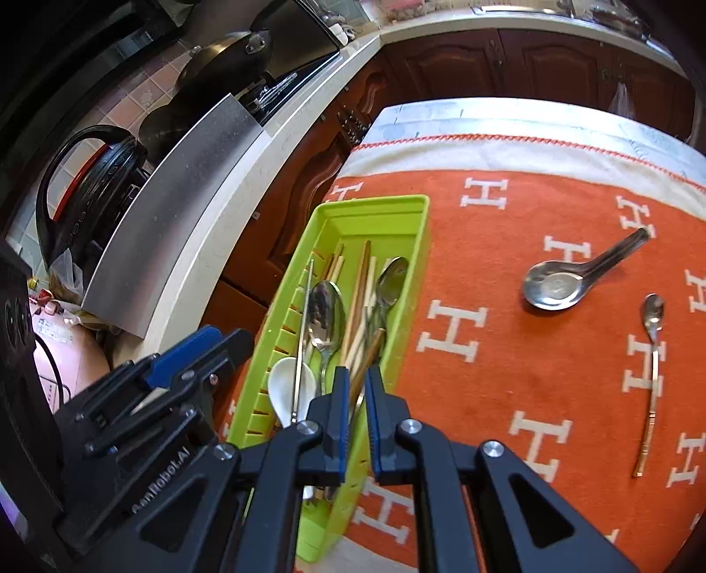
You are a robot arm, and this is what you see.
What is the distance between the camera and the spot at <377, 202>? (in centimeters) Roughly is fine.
23 cm
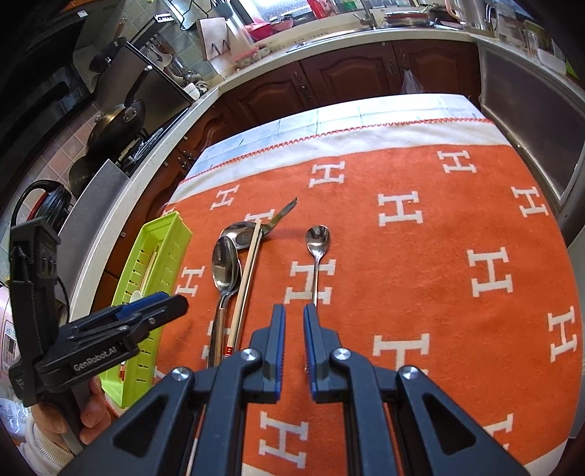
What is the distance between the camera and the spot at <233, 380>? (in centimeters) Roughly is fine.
6 cm
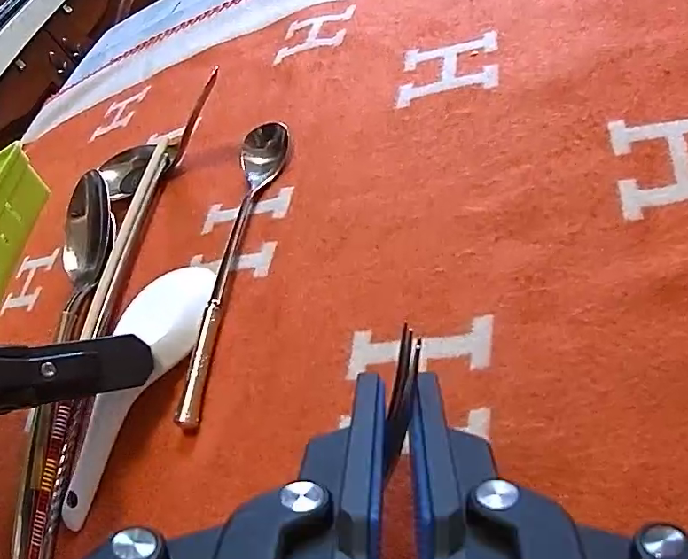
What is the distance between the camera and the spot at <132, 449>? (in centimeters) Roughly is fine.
19 cm
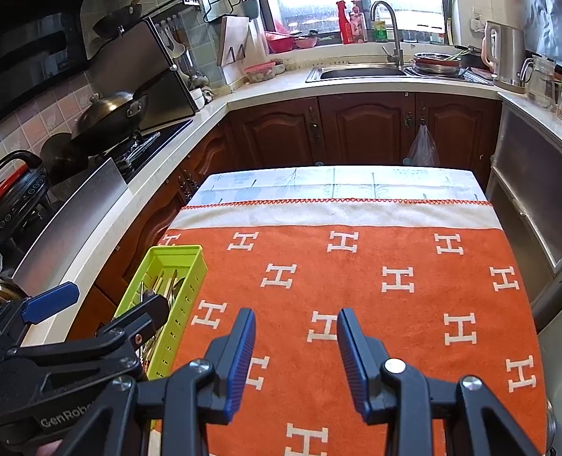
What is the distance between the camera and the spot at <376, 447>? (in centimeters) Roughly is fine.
19 cm
